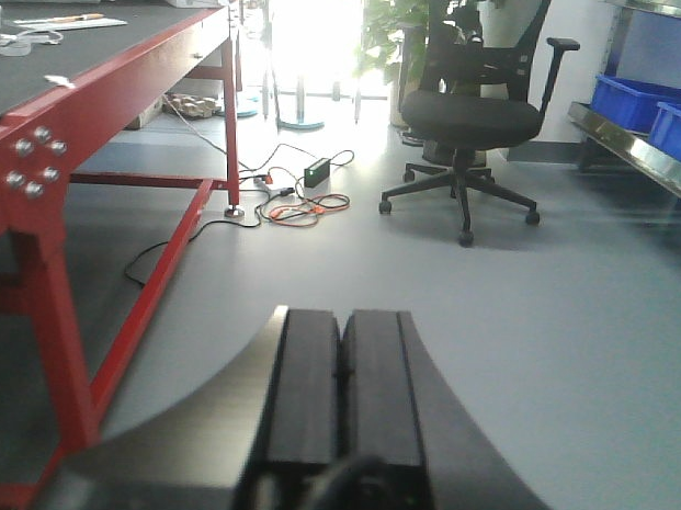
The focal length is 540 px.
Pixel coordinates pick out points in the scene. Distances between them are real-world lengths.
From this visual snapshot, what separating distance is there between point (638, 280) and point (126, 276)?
1.668 metres

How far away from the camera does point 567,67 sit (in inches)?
101.92

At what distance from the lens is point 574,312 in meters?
1.680

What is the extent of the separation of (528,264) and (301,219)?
0.835 m

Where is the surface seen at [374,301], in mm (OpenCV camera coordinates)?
(103, 138, 1652)

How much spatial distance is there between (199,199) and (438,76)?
1.113 meters

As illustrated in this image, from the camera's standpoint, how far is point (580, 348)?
1530 mm

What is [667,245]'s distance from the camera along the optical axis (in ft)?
6.924

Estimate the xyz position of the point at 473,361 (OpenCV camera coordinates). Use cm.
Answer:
(34.6, 27.6, 144.7)

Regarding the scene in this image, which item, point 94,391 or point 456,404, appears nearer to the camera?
point 456,404

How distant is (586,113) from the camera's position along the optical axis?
246.2cm

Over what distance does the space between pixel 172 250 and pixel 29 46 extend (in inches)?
29.95

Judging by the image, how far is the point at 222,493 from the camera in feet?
0.211

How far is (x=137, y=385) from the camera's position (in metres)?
1.289

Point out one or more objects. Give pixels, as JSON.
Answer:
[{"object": "dark belt", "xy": [92, 63]}]

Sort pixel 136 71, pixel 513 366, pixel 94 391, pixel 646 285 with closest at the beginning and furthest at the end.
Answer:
pixel 136 71, pixel 94 391, pixel 513 366, pixel 646 285

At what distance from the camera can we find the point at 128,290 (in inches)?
63.12
